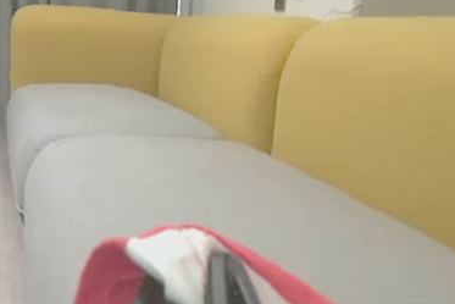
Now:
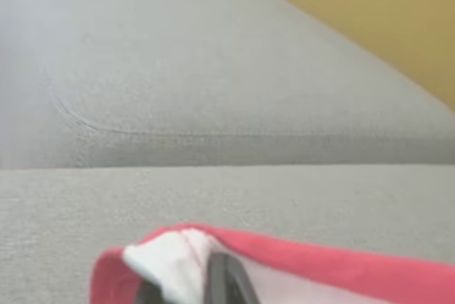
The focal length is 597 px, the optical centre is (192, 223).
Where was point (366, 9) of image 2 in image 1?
[446, 203]
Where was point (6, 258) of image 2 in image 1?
out of view
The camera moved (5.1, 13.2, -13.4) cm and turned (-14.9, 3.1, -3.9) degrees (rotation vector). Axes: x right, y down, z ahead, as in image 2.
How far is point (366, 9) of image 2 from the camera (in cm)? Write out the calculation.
Match in image 1: (446, 203)
Lens distortion: small
With the camera's turn undone = (446, 203) rotated by (14.9, -3.1, 3.9) degrees = (424, 62)
Shift in x = 424 - 366 = 58 px
Pixels from centre = 424 - 192 = 232 px
Depth = (focal length * move right - pixels from centre * move ahead) / shift = (597 * 5.1 - 232 * (-13.4)) / 58 = (3044.7 - (-3108.8)) / 58 = 6153.5 / 58 = 106.1 cm
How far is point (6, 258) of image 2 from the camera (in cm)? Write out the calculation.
Match in image 1: out of view, so can't triangulate
Depth by eye: about 31.5 cm
